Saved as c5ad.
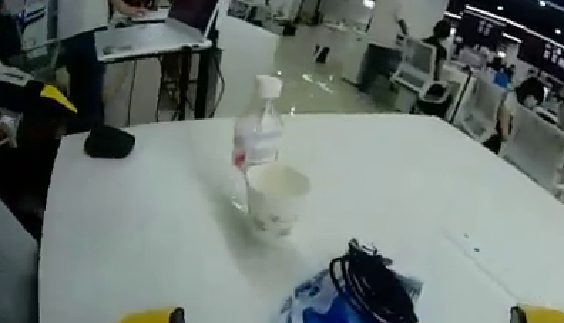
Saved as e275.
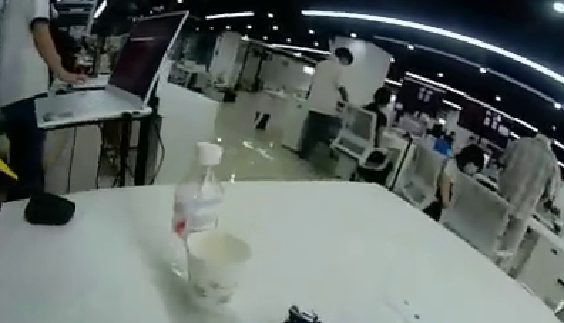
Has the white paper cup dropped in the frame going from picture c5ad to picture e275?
yes
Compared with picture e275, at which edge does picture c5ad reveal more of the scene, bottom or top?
bottom
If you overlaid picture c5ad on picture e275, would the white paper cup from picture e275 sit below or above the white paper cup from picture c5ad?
below
